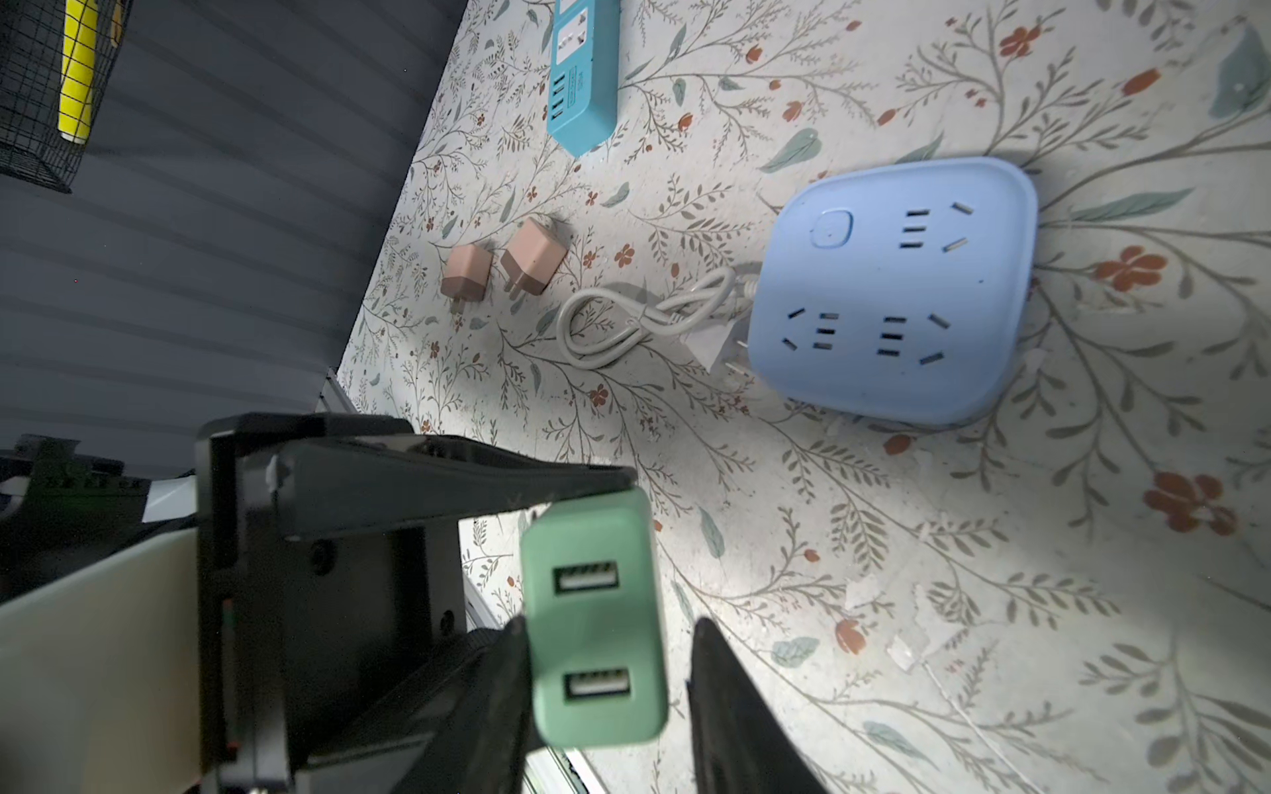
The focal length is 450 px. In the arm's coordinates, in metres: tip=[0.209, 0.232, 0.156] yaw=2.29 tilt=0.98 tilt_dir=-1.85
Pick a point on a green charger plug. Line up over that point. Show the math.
Green charger plug: pixel (589, 574)
Spot straight below the gripper: (607, 640)
Error right in the image: about 0.006 m (measured in the arm's xy plane; from this camera angle, the point appears left of the landing spot)
Error up in the image: about 0.013 m
Image right, in the arm's axes = (cos(yaw), sin(yaw)) = (cos(2.29), sin(2.29)) = (-0.659, 0.752)
Image up, in the arm's axes = (-sin(yaw), cos(yaw)) = (-0.752, -0.659)
Move = error right * image right + error up * image up = 0.006 * (-0.659, 0.752) + 0.013 * (-0.752, -0.659) = (-0.014, -0.004) m
New position = tip + move = (0.209, 0.232) + (-0.014, -0.004) = (0.195, 0.228) m
Length of the move = sqrt((-0.014)^2 + (-0.004)^2) = 0.015 m
Already lined up (within 0.02 m)? 0.015 < 0.02, so yes
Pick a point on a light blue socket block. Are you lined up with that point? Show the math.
Light blue socket block: pixel (894, 279)
Spot straight below the gripper: (607, 640)
Error right in the image: about 0.057 m
Error up in the image: about 0.112 m
Image right, in the arm's axes = (cos(yaw), sin(yaw)) = (cos(2.29), sin(2.29)) = (-0.659, 0.752)
Image up, in the arm's axes = (-sin(yaw), cos(yaw)) = (-0.752, -0.659)
Move = error right * image right + error up * image up = 0.057 * (-0.659, 0.752) + 0.112 * (-0.752, -0.659) = (-0.122, -0.031) m
New position = tip + move = (0.209, 0.232) + (-0.122, -0.031) = (0.087, 0.201) m
Length of the move = sqrt((-0.122)^2 + (-0.031)^2) = 0.126 m
Lined up (within 0.02 m)? 0.126 >= 0.02, so no
